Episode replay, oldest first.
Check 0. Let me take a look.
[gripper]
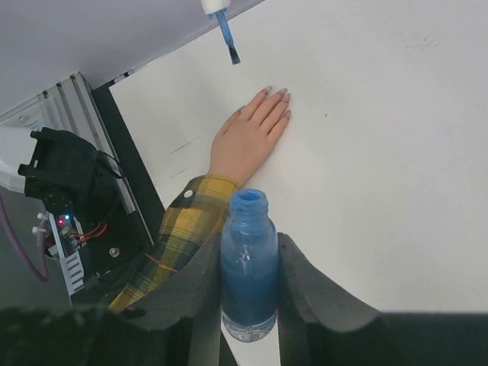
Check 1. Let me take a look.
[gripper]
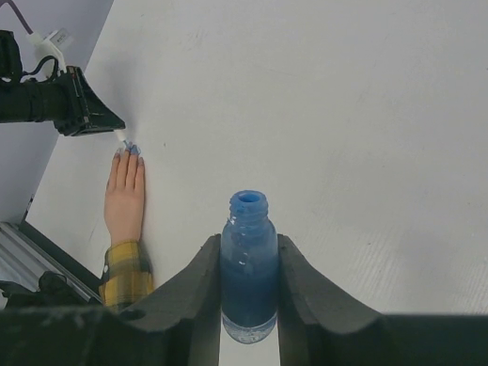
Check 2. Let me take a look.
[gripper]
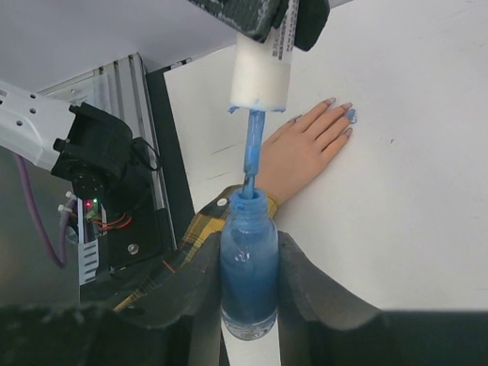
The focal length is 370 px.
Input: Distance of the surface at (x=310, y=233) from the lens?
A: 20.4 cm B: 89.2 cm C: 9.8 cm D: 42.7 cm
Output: D
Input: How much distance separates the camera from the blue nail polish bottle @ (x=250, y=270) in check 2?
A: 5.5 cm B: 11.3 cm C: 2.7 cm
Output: B
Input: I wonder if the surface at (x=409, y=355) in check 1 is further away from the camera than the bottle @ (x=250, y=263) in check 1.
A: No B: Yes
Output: A
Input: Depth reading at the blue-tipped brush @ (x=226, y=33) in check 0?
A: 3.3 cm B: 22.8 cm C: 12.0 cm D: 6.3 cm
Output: B
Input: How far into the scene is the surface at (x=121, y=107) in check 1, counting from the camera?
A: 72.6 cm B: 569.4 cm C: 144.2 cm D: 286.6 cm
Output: A
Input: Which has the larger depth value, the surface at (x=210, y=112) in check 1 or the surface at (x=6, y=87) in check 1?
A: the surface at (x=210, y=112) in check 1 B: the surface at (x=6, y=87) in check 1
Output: A
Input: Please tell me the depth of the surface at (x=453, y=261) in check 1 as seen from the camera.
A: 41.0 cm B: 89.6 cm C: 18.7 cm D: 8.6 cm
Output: A
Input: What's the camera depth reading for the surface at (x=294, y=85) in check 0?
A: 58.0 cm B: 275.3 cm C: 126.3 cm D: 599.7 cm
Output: A
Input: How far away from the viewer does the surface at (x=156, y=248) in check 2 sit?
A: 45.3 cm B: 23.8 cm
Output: A
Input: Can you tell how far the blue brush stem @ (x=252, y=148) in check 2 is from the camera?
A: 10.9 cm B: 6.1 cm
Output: A
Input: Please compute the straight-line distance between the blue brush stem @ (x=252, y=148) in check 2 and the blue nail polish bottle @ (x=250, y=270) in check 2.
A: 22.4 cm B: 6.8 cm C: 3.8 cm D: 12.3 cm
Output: C
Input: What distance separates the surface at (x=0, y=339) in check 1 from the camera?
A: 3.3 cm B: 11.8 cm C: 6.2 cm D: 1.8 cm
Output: A
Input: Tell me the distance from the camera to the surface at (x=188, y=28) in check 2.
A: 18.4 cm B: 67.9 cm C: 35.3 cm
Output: B
